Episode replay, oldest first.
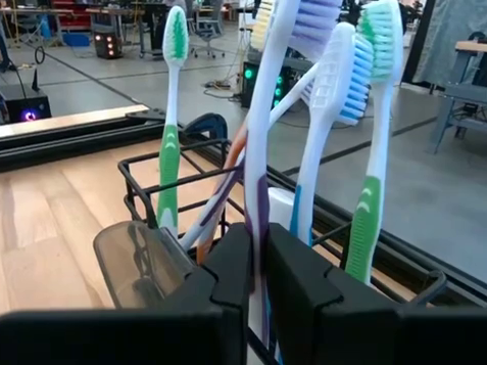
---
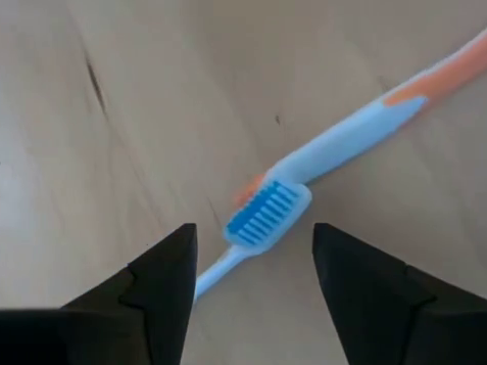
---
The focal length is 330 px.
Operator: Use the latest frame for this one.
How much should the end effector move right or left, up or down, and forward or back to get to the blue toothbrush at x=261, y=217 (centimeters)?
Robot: 0.1 centimetres right, then 0.6 centimetres up, then 0.3 centimetres forward
